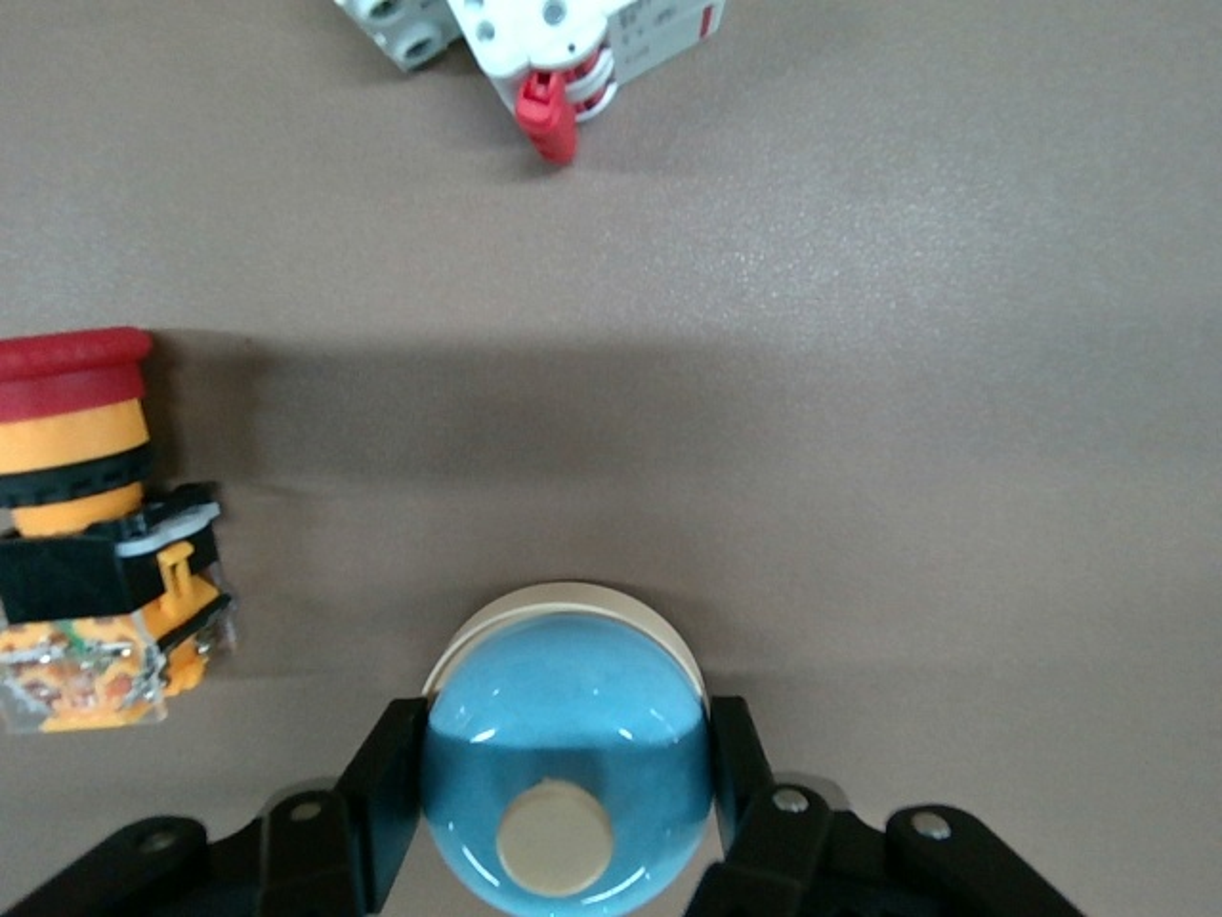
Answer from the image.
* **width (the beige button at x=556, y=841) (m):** 0.019
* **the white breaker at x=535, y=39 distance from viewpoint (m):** 0.112
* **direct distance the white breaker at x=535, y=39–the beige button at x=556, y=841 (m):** 0.128
